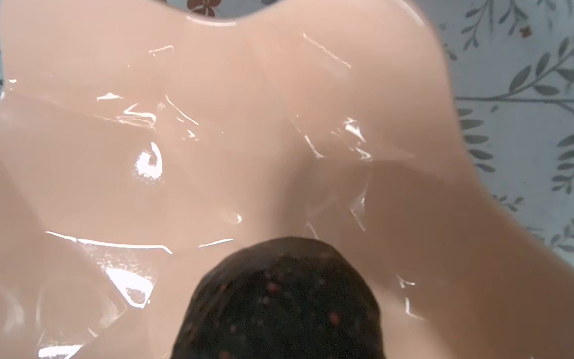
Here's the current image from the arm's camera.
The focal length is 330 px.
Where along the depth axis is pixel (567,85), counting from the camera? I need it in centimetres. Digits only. 13.0
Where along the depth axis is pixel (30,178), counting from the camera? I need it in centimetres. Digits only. 12.1
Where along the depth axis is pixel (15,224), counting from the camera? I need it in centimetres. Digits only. 12.5
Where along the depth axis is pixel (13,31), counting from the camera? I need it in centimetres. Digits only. 10.0
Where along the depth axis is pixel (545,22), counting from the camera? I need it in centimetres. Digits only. 13.1
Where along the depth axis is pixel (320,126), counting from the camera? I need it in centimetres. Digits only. 11.2
